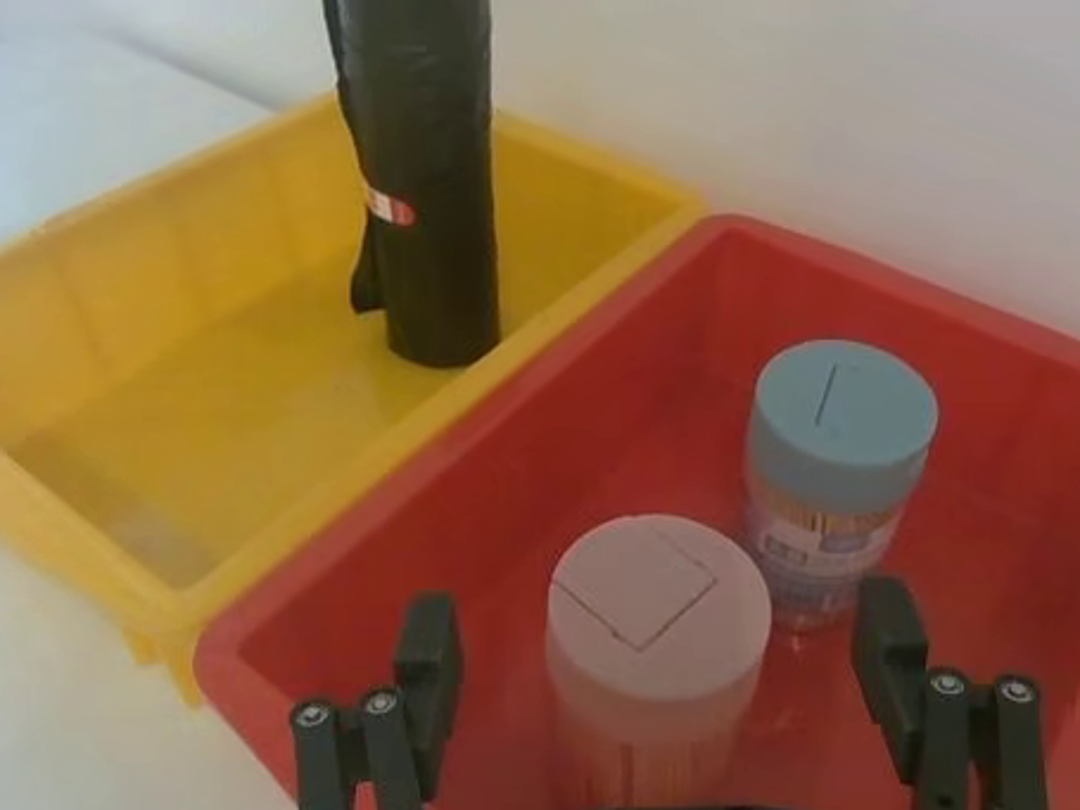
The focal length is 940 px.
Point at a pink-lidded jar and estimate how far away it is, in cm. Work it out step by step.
Location: (658, 644)
Endpoints: (547, 659), (763, 659)
Span in the image = 763 − 547 = 216 px
Actual span ≈ 4.6 cm
Depth = focal length × actual span ÷ span in the image = 940 × 4.6 ÷ 216 = 20.0 cm
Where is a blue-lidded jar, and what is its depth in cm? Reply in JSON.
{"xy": [836, 478], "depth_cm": 24.1}
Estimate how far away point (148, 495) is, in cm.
32.9
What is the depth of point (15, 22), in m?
0.665
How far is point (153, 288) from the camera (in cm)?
35.9
